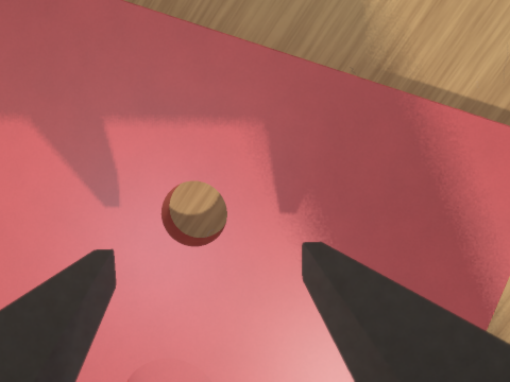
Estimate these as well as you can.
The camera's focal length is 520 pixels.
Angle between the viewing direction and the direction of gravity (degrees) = 6
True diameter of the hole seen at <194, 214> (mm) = 25
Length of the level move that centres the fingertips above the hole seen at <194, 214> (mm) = 14
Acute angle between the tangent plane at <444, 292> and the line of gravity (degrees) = 90
